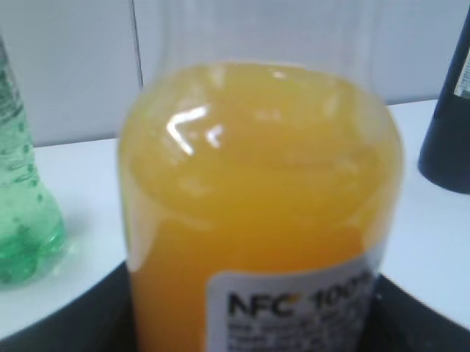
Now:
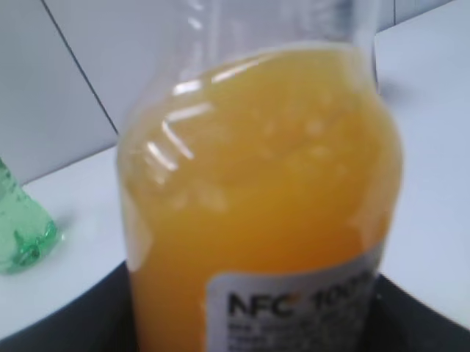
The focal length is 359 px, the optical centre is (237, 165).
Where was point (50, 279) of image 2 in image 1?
hidden
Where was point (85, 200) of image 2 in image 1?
[105, 201]
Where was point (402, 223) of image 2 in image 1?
out of view
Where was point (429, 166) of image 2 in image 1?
out of view
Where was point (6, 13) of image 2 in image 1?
out of view
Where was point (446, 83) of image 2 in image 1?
out of view
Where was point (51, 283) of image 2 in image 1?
hidden
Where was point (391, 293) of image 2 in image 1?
on the gripper
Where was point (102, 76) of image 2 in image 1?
[158, 42]
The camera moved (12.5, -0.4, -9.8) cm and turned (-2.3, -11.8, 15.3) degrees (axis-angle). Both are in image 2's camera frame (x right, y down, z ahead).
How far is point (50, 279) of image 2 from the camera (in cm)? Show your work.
Same point in image 1: hidden, so can't triangulate
Depth by eye ≈ 29.1 cm
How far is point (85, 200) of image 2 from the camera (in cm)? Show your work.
Same point in image 1: (105, 201)
Lens distortion: small
Without the rotation = (105, 201) rotated by (2.3, 11.8, -15.3) degrees = (195, 207)
Parallax in x = 195 − 85 = 110 px
Pixels from centre = 195 − 237 = -42 px
Depth = (focal length × move right − pixels from centre × move ahead) / parallax = (359 × 12.5 − (-42) × (-9.8)) / 110 = (4487.5 − 411.6) / 110 = 4075.9 / 110 = 37.1 cm
